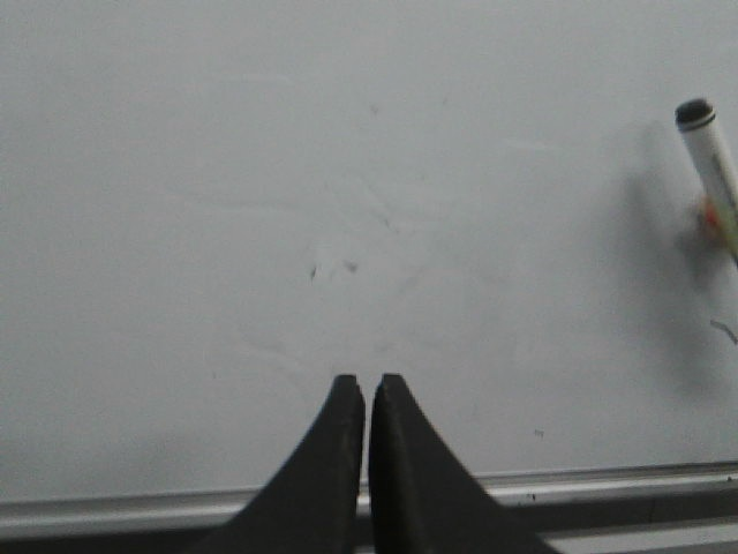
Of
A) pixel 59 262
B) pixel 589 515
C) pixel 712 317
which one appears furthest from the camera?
pixel 589 515

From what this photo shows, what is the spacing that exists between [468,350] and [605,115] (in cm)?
12.7

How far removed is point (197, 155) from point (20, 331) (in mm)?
105

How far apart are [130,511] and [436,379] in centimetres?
15.7

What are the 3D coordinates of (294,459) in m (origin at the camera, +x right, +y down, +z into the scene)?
(-0.011, 0.029, 0.081)

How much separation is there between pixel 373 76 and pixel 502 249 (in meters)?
0.100

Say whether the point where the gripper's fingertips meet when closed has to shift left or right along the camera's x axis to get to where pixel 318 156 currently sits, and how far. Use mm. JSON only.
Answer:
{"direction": "left", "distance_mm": 21}

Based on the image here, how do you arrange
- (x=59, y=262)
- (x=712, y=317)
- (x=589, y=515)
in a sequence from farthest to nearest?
(x=589, y=515)
(x=712, y=317)
(x=59, y=262)

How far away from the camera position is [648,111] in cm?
26.5

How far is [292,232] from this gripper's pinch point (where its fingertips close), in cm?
14.3

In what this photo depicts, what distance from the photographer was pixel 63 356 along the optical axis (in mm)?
245

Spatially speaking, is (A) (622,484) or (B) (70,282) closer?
(B) (70,282)

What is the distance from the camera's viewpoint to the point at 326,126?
9.44 inches

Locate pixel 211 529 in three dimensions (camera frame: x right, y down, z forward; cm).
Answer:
(-7.7, 13.3, 27.8)

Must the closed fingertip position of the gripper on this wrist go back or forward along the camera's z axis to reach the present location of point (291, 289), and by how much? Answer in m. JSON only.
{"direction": "forward", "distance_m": 0.139}

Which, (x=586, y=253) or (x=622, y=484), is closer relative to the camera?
(x=586, y=253)

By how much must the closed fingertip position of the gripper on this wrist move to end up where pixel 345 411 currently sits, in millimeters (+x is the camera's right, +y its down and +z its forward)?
(-4, -7, -22)

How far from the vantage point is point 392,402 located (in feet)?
0.323

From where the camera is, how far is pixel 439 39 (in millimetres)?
239

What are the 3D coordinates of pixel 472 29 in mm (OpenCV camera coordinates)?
(43, -94, 241)

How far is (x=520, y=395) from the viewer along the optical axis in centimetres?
29.4

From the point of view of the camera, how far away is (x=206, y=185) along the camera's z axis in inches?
9.32

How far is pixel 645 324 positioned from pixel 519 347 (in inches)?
2.71

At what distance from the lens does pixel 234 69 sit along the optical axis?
0.227 m

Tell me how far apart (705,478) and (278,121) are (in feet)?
1.018

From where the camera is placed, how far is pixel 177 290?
24.6 centimetres

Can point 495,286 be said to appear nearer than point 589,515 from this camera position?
Yes
